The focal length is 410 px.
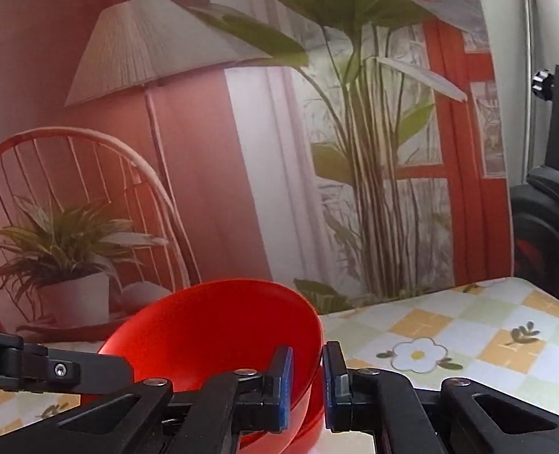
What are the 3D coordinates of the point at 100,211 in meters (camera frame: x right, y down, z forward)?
(-0.268, -0.026, 0.581)

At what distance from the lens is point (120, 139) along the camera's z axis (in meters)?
0.542

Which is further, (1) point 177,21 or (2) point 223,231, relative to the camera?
(2) point 223,231

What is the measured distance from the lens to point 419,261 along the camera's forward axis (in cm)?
61.9

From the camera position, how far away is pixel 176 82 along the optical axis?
52.2 centimetres

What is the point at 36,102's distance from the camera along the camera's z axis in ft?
1.642

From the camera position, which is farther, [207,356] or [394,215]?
[394,215]

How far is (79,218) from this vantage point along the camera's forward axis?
1.906ft

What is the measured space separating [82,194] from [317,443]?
0.473 metres

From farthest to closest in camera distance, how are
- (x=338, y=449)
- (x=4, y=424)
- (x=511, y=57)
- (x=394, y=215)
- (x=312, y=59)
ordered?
(x=511, y=57)
(x=394, y=215)
(x=312, y=59)
(x=4, y=424)
(x=338, y=449)

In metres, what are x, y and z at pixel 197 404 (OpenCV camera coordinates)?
(-0.018, 0.037, 0.080)

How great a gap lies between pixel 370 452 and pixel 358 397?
23.9cm

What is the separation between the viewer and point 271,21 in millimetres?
511

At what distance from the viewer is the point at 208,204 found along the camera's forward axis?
0.592 meters

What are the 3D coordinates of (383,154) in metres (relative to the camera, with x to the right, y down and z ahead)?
(0.147, -0.105, 0.573)

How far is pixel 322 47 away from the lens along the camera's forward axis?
1.731ft

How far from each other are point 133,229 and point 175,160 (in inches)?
4.93

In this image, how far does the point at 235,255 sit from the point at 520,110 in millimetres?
770

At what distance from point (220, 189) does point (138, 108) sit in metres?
0.165

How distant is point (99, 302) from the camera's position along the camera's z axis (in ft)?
2.083

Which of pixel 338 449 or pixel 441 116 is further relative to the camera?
pixel 441 116

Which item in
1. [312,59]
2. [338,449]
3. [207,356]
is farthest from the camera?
[312,59]

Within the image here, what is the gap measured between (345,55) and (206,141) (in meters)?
0.225
